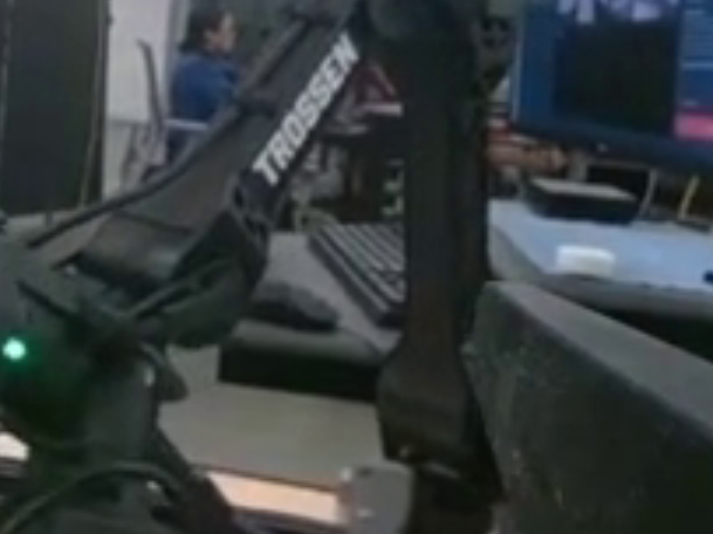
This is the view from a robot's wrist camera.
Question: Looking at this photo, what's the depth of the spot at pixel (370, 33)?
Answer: 23.8 inches

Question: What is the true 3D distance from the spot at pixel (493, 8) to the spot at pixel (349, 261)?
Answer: 32.0 inches

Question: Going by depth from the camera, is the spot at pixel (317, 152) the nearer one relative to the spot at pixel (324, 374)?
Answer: yes

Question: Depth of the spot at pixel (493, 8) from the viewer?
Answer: 25.2 inches

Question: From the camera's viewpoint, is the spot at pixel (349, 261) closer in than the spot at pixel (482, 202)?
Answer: no

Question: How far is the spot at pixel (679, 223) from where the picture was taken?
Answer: 64.9 inches

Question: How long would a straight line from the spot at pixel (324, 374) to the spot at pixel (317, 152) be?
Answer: 23.5 inches

